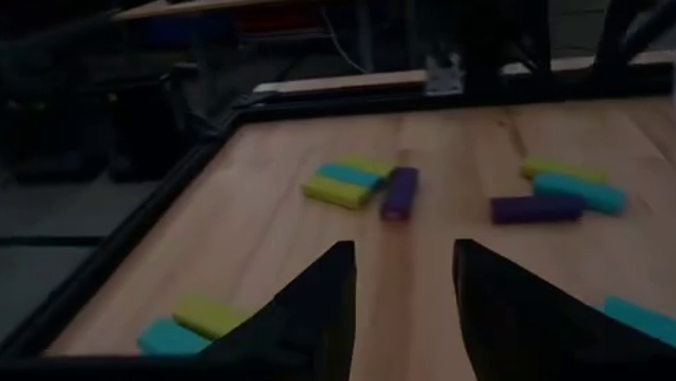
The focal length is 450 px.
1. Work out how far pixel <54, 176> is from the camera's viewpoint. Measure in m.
That's 2.672 meters.
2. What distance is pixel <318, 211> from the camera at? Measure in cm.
Around 45.4 centimeters.
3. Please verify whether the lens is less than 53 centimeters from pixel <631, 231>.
yes
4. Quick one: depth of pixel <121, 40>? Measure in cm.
Maybe 366.9 centimeters.
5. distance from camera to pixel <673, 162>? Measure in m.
0.421 meters from the camera.
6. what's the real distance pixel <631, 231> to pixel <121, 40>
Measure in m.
Close to 4.064 meters.
